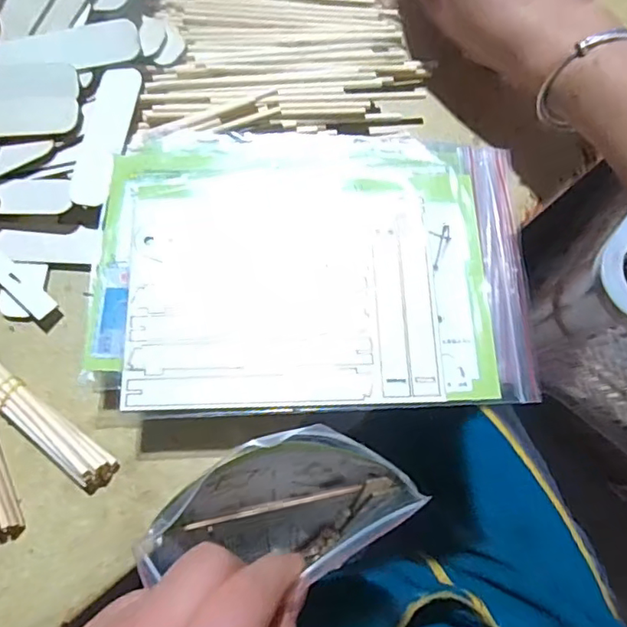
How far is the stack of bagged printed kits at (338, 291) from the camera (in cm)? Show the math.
Edges: (91, 276), (522, 276)
Real size ≈ 26.8 cm
Size in pixels = 522 - 91 = 431 px
Focal length ≈ 560 px
Distance from the camera = focal length × real size / size in pixels = 560 × 26.8 / 431 = 34.8 cm
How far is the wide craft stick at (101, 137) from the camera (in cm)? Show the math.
Edges: (119, 68), (86, 207)
Real size ≈ 9.6 cm
Size in pixels = √((119 - 86)² + (207 - 68)²) = 143 px
Distance from the camera = focal length × real size / size in pixels = 560 × 9.6 / 143 = 37.6 cm
